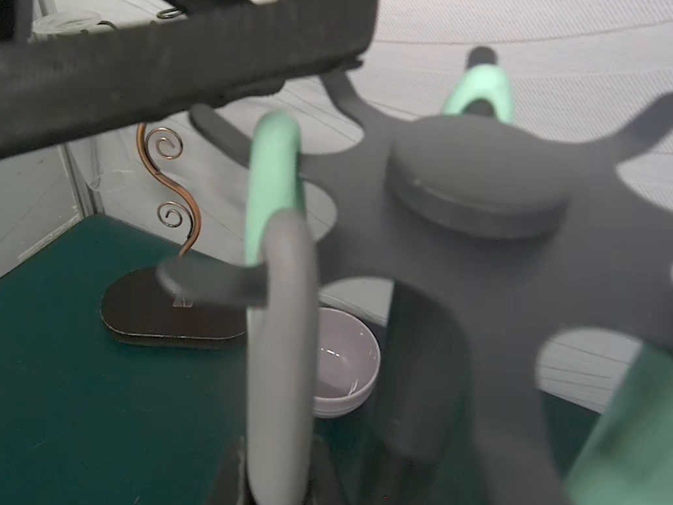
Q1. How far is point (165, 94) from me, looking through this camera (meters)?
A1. 0.053 meters or so.

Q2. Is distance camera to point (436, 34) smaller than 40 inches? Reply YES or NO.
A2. YES.

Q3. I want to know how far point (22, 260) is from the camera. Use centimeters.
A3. I'd say 62.9 centimeters.

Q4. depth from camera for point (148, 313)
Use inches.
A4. Looks like 21.9 inches.

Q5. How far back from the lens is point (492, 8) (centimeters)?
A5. It's 40.0 centimeters away.

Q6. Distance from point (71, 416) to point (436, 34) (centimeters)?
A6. That's roughly 52.7 centimeters.

